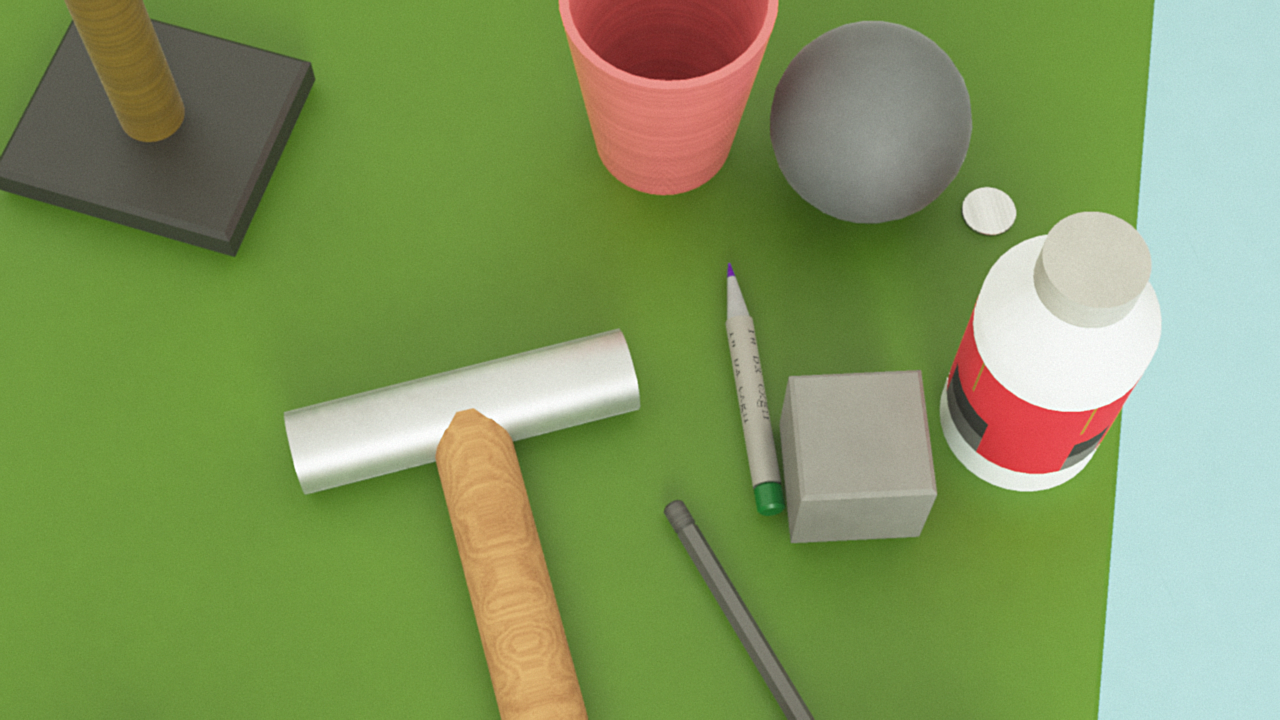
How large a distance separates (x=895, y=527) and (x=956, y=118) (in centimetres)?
13.2

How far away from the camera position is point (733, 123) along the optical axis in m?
0.623

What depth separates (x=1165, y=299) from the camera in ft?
4.641

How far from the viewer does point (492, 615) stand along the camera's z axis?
56.6 cm

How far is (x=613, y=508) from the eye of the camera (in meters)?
0.605

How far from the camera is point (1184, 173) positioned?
146.0cm

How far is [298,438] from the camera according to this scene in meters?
0.586

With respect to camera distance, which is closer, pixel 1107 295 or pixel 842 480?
pixel 1107 295

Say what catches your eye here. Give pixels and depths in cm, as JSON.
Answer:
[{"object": "bottle", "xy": [1051, 352], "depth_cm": 53.3}, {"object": "cube", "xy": [856, 456], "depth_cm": 56.9}]

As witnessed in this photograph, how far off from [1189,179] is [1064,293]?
1.000m

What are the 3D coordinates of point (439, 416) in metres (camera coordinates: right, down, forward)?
(-0.063, 0.018, 0.590)

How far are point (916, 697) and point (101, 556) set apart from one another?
0.259 meters

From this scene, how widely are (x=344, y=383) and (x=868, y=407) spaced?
0.174 m

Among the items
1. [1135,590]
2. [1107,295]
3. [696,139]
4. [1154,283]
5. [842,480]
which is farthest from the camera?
[1154,283]

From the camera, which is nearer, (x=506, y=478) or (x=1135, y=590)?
(x=506, y=478)

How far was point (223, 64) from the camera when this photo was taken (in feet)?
2.152

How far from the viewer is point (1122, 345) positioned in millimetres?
532

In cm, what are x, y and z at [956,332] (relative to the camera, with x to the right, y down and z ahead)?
(10.6, -0.9, 63.2)
